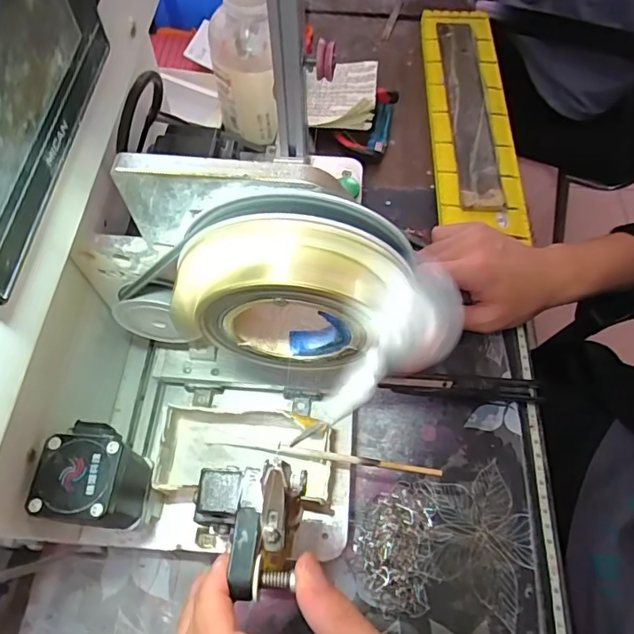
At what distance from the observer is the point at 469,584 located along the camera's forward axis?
33.0 cm

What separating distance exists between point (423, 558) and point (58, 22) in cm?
35.6

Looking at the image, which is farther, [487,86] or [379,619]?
[487,86]

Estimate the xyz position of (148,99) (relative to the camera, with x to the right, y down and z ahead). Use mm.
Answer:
(-128, -165, 382)

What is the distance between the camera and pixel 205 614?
0.649ft

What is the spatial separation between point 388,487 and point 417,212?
256mm

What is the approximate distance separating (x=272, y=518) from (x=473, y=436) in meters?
0.204

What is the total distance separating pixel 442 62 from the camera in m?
0.551

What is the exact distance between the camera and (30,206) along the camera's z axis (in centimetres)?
18.3

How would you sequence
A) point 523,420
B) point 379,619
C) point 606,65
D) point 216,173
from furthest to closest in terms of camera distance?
1. point 606,65
2. point 523,420
3. point 379,619
4. point 216,173

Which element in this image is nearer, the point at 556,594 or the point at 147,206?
the point at 147,206

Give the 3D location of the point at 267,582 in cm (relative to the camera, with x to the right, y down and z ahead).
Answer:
(-2.2, 11.8, 22.0)

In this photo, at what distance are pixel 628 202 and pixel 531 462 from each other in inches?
50.22

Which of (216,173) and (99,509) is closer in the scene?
(216,173)

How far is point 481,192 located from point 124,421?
1.203ft

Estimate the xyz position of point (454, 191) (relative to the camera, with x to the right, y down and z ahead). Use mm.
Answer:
(129, -118, 464)

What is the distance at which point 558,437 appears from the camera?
496mm

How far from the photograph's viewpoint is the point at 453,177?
47.5 centimetres

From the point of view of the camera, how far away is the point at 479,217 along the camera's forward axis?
0.454 meters

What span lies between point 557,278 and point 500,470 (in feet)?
0.521

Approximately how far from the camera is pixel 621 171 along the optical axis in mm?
819

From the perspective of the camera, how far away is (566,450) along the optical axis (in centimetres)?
48.9

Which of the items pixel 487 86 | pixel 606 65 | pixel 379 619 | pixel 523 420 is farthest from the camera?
pixel 606 65
